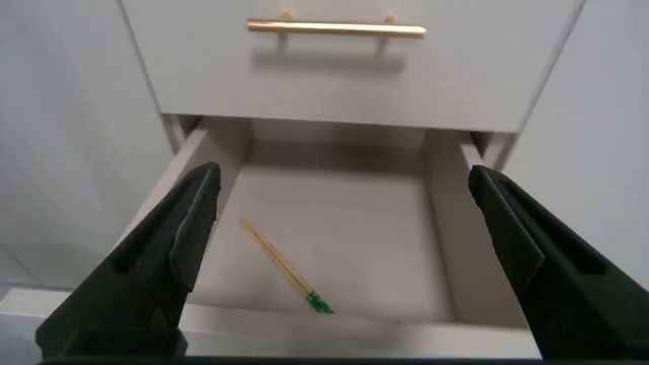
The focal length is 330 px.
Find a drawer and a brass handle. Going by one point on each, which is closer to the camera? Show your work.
Drawer: at (453, 80), depth ~ 31.0 cm
Brass handle: at (282, 24), depth ~ 26.7 cm
Depths: 26.7 < 31.0
Answer: brass handle
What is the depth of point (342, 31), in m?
0.266
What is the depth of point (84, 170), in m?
0.442
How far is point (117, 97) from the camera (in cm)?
35.5
